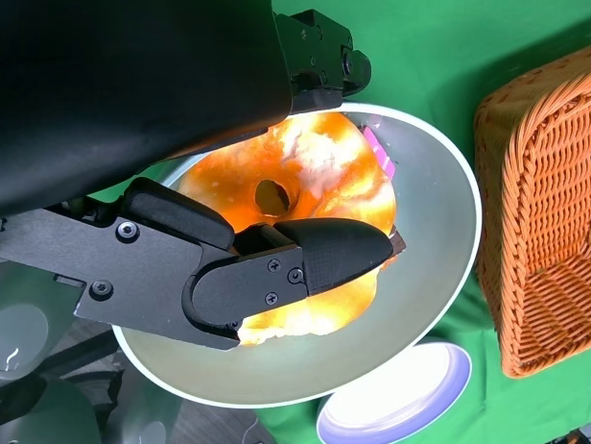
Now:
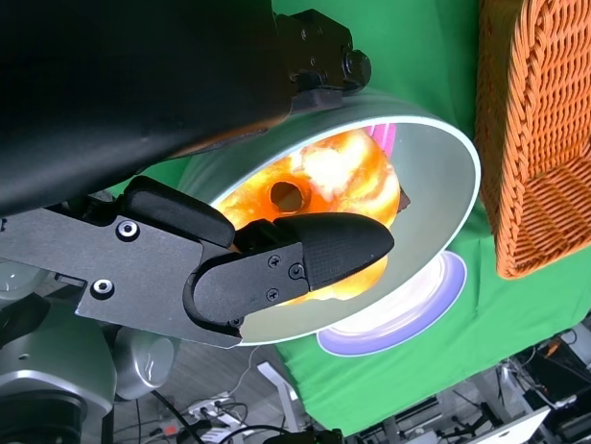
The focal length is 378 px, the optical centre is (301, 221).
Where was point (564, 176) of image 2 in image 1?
[564, 273]
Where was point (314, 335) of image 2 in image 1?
[313, 423]
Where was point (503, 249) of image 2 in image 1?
[506, 348]
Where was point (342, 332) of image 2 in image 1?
[343, 423]
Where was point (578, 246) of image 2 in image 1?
[583, 346]
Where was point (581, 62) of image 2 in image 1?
[571, 173]
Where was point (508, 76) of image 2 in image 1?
[501, 194]
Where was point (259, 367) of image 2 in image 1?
out of view
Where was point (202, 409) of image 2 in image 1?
out of view
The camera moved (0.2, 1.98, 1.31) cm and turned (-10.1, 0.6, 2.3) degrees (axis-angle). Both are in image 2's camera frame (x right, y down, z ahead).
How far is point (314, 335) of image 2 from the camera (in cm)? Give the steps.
Same point in image 1: (313, 423)
Lens distortion: small
With the camera's turn undone = (313, 423) rotated by (10.1, -0.6, -2.3) degrees = (315, 343)
Shift in y = 343 − 335 = 8 px, too small to triangulate
Depth ≈ 47.6 cm
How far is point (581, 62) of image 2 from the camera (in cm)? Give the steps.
Same point in image 1: (571, 173)
Lens distortion: small
With the camera's turn undone = (571, 173) rotated by (10.1, -0.6, -2.3) degrees = (573, 92)
Shift in y = 92 − 62 = 30 px
Pixels from centre = 92 − 221 = -129 px
Depth = (focal length × move down − pixels from centre × move ahead) ÷ shift = (378 × 1.98 − (-129) × 1.31) ÷ 30 = (748.44 − (-168.99)) ÷ 30 = 917.43 ÷ 30 = 30.6 cm
